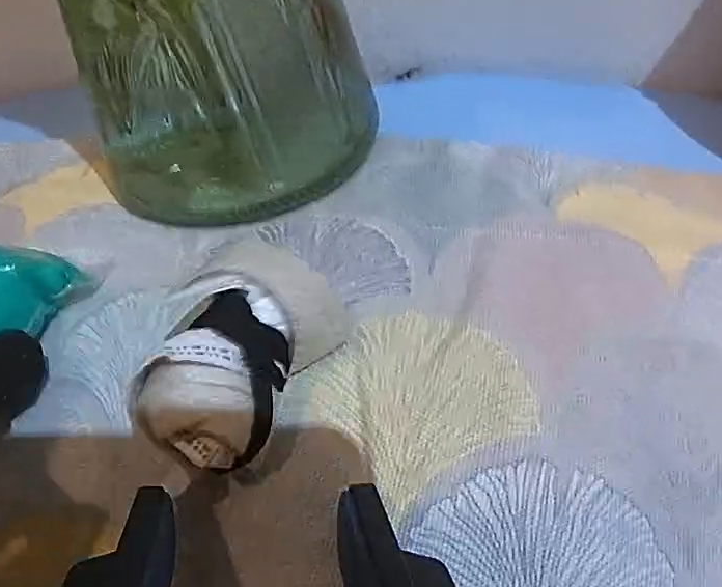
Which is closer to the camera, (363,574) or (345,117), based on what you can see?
(363,574)

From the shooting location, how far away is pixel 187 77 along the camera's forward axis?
17.7 centimetres

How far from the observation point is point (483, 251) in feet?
0.53

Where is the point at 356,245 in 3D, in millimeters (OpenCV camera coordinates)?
(-1, -13, 170)

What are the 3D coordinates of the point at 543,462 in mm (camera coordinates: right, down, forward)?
(38, 33, 124)

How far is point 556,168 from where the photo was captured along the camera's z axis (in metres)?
0.19

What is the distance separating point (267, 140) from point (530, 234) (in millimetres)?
81

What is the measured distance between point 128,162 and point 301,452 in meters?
0.12

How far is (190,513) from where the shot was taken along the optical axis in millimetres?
123

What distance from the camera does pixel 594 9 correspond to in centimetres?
20.6

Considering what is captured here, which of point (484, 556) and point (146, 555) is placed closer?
point (146, 555)

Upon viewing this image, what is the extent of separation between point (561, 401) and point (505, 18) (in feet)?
0.49

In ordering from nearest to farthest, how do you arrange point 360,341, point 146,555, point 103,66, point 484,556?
point 146,555, point 484,556, point 360,341, point 103,66

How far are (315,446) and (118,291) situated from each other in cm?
7.4

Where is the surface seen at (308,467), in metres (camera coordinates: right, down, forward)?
(-0.010, 0.036, 0.128)

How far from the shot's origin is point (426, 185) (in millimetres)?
186

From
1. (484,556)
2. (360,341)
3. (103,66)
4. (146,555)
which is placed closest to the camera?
(146,555)

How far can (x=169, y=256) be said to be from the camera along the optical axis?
0.571 ft

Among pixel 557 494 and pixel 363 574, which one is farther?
pixel 557 494

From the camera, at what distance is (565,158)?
0.19m

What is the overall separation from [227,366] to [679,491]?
0.10m

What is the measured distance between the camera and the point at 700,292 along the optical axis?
0.15 m

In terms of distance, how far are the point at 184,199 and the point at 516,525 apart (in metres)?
0.13
